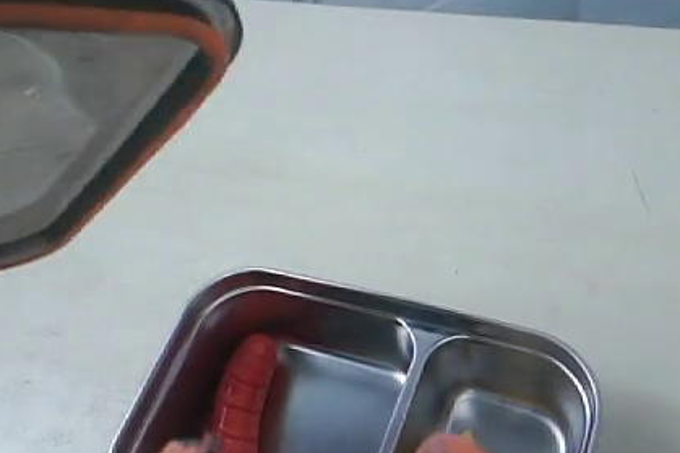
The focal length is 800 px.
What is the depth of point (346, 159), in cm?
54.6
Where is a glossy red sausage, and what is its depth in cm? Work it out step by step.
Position in the image: (247, 380)
Edge pixels: (213, 414), (258, 420)
Apparent size = sqrt((258 - 213)**2 + (420 - 414)**2) = 45 px
Actual size ~ 2.5 cm
Depth = focal length * actual size / apparent size = 800 * 2.5 / 45 = 44.4 cm
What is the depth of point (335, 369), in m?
0.462
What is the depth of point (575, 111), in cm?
52.1
